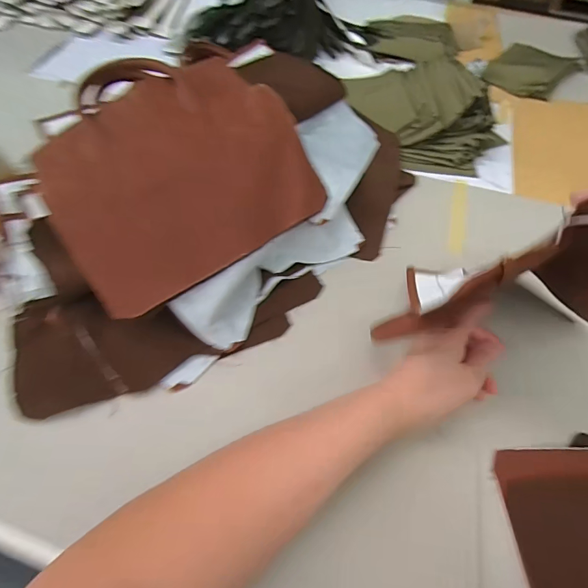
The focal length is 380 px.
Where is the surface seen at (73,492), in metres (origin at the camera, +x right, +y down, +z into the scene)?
(-0.181, 0.163, 0.315)

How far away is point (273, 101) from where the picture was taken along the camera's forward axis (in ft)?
1.33

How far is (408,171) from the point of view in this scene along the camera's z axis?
1.832 ft

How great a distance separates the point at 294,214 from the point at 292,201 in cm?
1.3

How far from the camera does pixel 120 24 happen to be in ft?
2.58

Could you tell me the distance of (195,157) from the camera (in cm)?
37.0

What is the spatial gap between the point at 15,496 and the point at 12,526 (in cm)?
2.1

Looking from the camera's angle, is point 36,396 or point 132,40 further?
point 132,40

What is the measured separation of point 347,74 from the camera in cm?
75.7

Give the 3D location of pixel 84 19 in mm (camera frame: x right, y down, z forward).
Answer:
(-433, -568, 796)

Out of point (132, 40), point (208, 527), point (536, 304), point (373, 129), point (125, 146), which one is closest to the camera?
point (208, 527)

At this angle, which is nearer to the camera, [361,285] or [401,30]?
[361,285]

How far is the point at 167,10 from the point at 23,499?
37.99 inches

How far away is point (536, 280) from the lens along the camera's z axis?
1.410ft

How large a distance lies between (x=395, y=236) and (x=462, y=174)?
17.5 centimetres

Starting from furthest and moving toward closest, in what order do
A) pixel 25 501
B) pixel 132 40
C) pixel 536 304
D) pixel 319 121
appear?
pixel 132 40 → pixel 319 121 → pixel 536 304 → pixel 25 501

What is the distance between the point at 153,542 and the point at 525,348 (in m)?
0.37

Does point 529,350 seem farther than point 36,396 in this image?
Yes

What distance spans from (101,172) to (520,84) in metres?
0.76

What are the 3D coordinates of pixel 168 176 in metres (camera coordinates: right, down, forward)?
(-0.117, -0.109, 0.357)

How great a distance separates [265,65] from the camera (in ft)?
1.68

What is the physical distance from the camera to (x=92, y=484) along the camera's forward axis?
32.0 centimetres

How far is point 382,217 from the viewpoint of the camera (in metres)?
0.49
